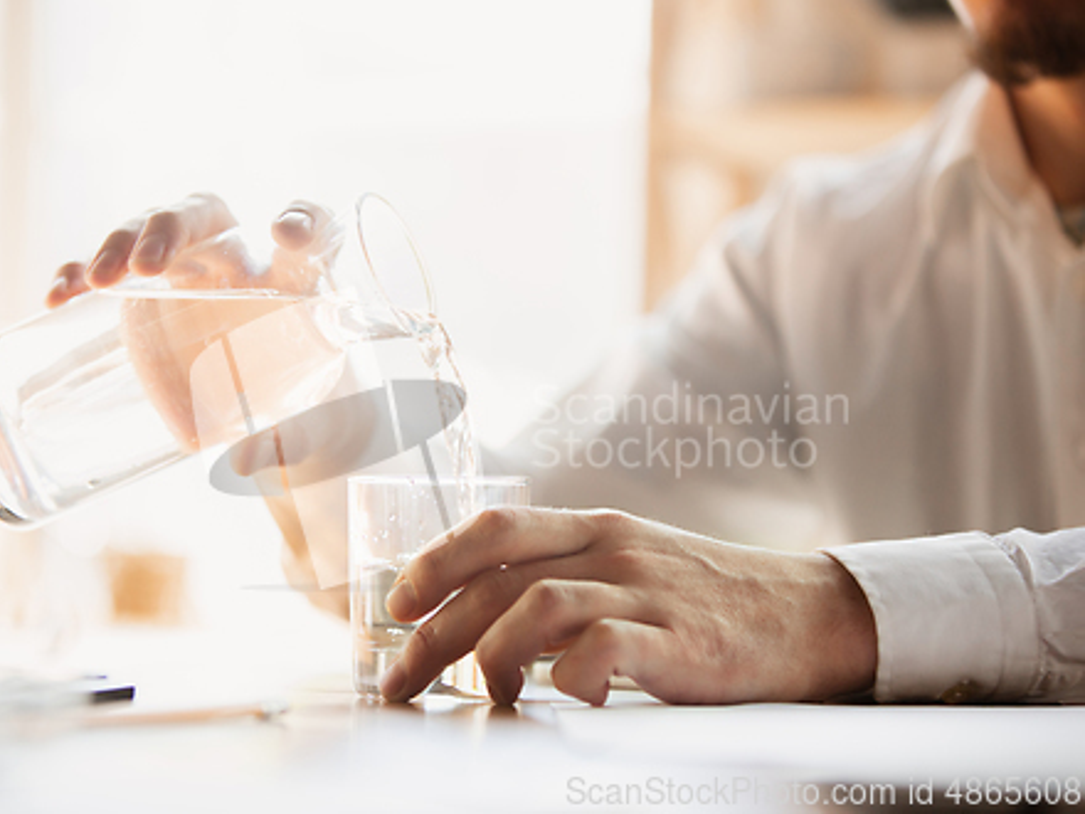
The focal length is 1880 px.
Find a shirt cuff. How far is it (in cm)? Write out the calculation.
Location: (948, 617)
Edges: (844, 546), (1029, 686)
Apparent size = √((1029 - 844)² + (686 - 546)²) = 232 px
Actual size ≈ 8.5 cm
Distance = focal length × actual size / apparent size = 1880 × 8.5 / 232 = 68.9 cm
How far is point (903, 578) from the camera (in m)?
0.690
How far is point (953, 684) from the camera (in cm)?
69.1
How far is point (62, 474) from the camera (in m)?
0.719
